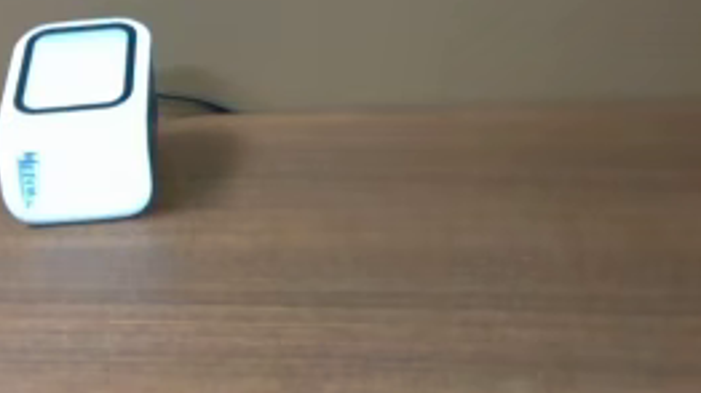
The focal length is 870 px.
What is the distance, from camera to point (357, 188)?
1.757ft

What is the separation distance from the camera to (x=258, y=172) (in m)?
0.558

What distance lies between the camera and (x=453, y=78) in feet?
2.046

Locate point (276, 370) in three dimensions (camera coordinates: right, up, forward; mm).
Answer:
(-34, -77, 393)

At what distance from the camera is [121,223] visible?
1.661 feet

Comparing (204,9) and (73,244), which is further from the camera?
(204,9)

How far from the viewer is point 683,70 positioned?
0.619 m

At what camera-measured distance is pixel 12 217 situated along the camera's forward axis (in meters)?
0.516

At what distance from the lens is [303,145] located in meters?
0.586

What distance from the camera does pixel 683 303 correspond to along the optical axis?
1.401 ft

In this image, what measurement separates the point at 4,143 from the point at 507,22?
0.341 meters

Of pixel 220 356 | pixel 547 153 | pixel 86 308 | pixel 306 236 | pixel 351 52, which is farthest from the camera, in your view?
pixel 351 52

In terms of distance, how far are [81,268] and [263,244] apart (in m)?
0.101

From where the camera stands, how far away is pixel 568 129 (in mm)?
595

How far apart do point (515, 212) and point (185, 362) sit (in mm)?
210

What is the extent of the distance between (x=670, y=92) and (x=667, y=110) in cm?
2.0

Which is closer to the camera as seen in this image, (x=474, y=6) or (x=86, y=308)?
(x=86, y=308)

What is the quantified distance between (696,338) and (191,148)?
13.27 inches

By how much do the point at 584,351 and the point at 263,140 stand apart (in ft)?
0.909

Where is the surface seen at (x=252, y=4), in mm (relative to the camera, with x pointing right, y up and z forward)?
(-69, 135, 597)

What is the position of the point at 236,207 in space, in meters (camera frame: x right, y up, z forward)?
(-0.069, -0.006, 0.521)

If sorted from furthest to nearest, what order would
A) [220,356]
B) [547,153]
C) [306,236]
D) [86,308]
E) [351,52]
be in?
[351,52] > [547,153] > [306,236] > [86,308] > [220,356]

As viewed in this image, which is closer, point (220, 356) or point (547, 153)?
point (220, 356)
